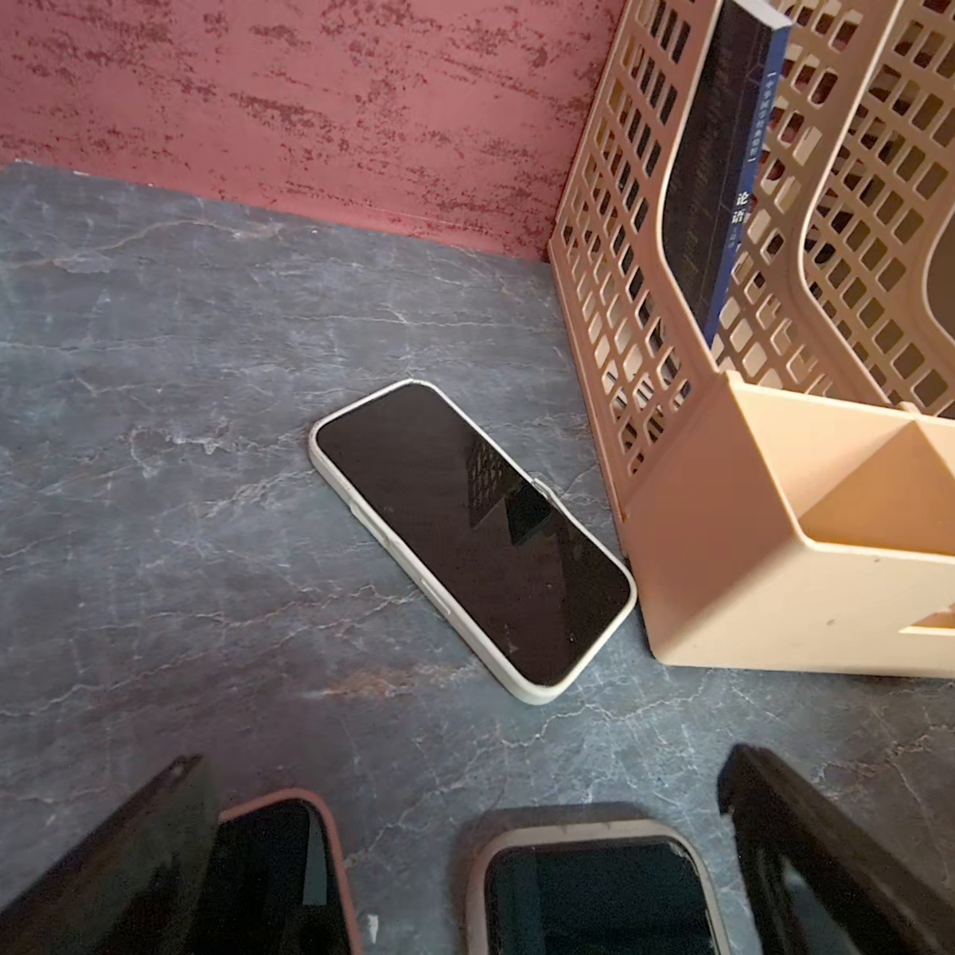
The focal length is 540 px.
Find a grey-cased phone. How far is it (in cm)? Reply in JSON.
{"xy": [591, 893], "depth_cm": 16.1}
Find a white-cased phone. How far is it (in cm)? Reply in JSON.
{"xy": [472, 539], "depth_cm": 23.2}
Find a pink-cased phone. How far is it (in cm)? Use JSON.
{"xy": [277, 877], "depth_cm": 14.6}
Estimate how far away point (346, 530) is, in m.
0.230
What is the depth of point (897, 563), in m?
0.161
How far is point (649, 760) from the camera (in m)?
0.200
